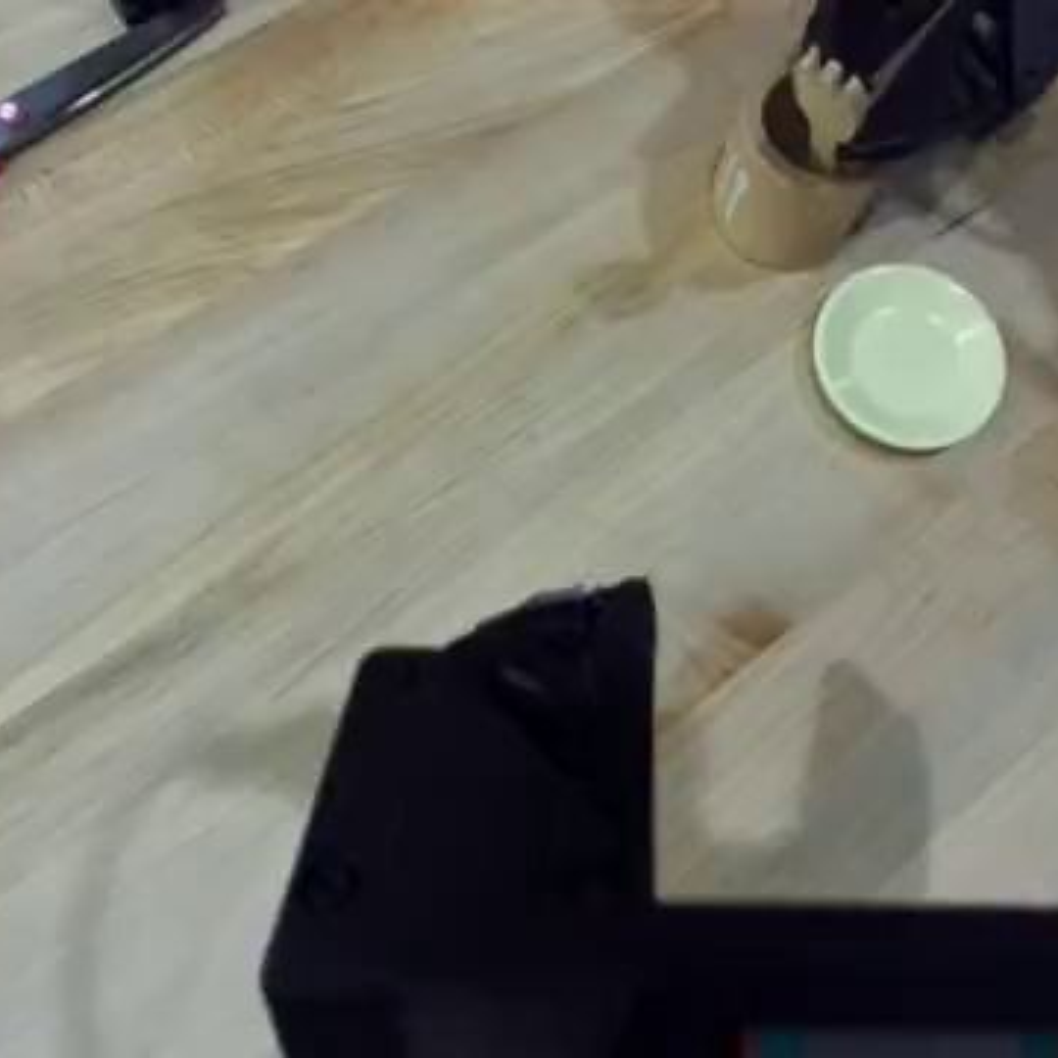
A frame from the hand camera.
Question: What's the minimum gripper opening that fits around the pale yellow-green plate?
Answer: To grasp the pale yellow-green plate, the gripper must open about 0.08 m.

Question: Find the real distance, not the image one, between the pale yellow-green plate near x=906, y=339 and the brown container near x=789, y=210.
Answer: The distance of the pale yellow-green plate near x=906, y=339 from the brown container near x=789, y=210 is about 0.07 m.

